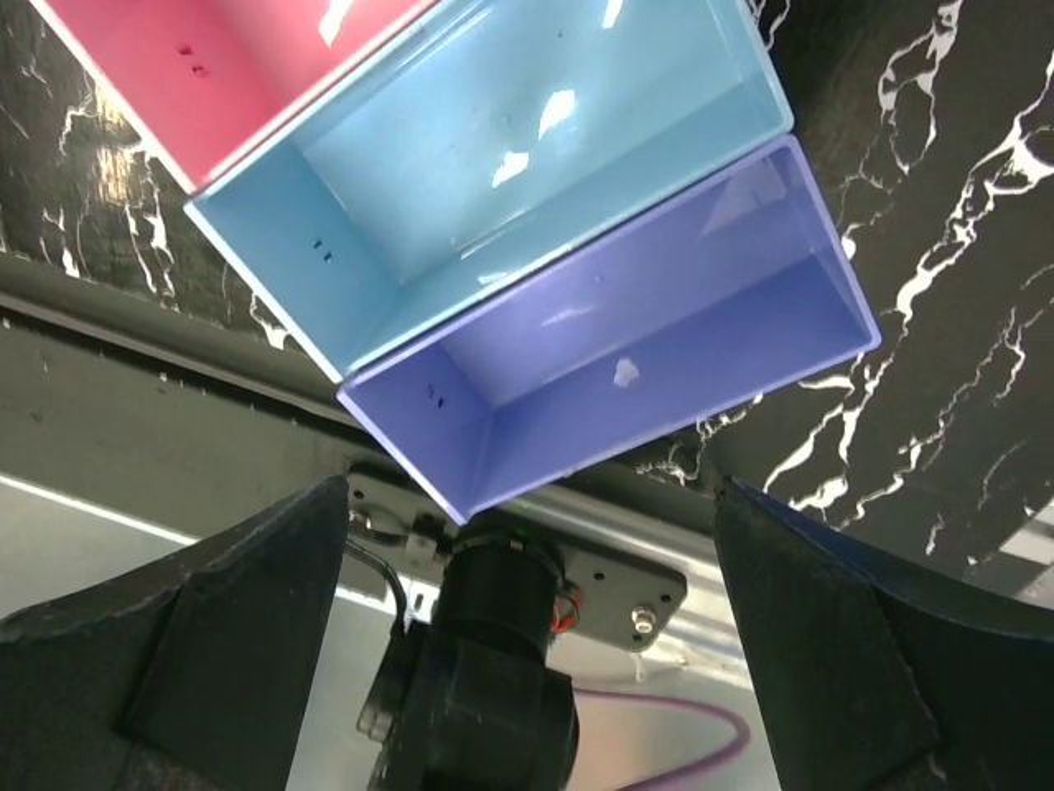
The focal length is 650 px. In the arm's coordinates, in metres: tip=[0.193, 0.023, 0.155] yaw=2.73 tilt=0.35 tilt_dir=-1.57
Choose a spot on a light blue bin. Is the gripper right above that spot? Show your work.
Light blue bin: at (514, 127)
Spot straight below the gripper: (579, 268)
Error right in the image ≈ -0.026 m
Error up in the image ≈ 0.056 m
Image right, in the arm's axes = (cos(yaw), sin(yaw)) = (cos(2.73), sin(2.73)) = (-0.916, 0.400)
Image up, in the arm's axes = (-sin(yaw), cos(yaw)) = (-0.400, -0.916)
Move = error right × image right + error up × image up = -0.026 × (-0.916, 0.400) + 0.056 × (-0.400, -0.916) = (0.001, -0.062) m
New position = tip + move = (0.193, 0.023) + (0.001, -0.062) = (0.194, -0.039) m
Length of the move = √(0.001² + (-0.062)²) = 0.062 m
Lined up (within 0.02 m)? 0.062 ≥ 0.02, so no
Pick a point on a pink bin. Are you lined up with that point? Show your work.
Pink bin: at (206, 74)
Spot straight below the gripper: (579, 268)
Error right in the image ≈ -0.127 m
Error up in the image ≈ 0.078 m
Image right, in the arm's axes = (cos(yaw), sin(yaw)) = (cos(2.73), sin(2.73)) = (-0.916, 0.400)
Image up, in the arm's axes = (-sin(yaw), cos(yaw)) = (-0.400, -0.916)
Move = error right × image right + error up × image up = -0.127 × (-0.916, 0.400) + 0.078 × (-0.400, -0.916) = (0.085, -0.122) m
New position = tip + move = (0.193, 0.023) + (0.085, -0.122) = (0.278, -0.099) m
Length of the move = √(0.085² + (-0.122)²) = 0.149 m
Lined up (within 0.02 m)? 0.149 ≥ 0.02, so no
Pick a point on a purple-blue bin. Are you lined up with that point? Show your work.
Purple-blue bin: at (722, 295)
Spot straight below the gripper: (579, 268)
Error right in the image ≈ 0.060 m
Error up in the image ≈ -0.009 m
Image right, in the arm's axes = (cos(yaw), sin(yaw)) = (cos(2.73), sin(2.73)) = (-0.916, 0.400)
Image up, in the arm's axes = (-sin(yaw), cos(yaw)) = (-0.400, -0.916)
Move = error right × image right + error up × image up = 0.060 × (-0.916, 0.400) + (-0.009) × (-0.400, -0.916) = (-0.051, 0.032) m
New position = tip + move = (0.193, 0.023) + (-0.051, 0.032) = (0.142, 0.055) m
Length of the move = √((-0.051)² + 0.032²) = 0.060 m
Lined up (within 0.02 m)? 0.060 ≥ 0.02, so no
